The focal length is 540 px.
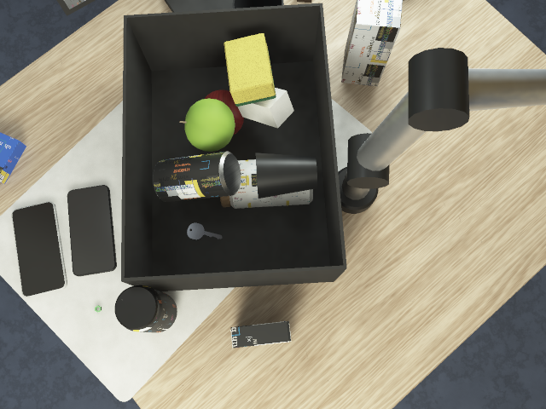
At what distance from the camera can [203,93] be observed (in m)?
0.96

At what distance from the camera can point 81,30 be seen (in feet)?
3.28

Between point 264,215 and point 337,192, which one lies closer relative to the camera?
point 337,192

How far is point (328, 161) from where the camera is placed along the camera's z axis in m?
0.83

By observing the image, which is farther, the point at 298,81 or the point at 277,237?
the point at 298,81

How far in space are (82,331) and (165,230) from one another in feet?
0.69

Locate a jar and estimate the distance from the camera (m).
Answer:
(145, 309), 0.734 m

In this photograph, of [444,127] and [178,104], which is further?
[178,104]

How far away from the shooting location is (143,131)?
2.893 feet

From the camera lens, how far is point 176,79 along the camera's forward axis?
96.8 centimetres

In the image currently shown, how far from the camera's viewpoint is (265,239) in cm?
89.7

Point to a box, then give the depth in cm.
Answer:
(260, 334), 78.8 cm

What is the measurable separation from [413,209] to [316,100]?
252 millimetres

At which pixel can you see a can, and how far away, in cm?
(197,177), 78.5 cm

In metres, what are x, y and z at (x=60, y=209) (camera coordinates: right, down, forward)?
(-0.362, 0.008, 0.915)

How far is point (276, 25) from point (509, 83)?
39.7 centimetres

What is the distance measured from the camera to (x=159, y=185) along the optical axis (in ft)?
2.66

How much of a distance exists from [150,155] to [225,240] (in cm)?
19.6

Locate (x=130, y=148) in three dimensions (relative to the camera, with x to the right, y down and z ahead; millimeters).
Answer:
(-209, -82, 792)

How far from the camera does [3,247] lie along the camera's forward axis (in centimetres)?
90.0
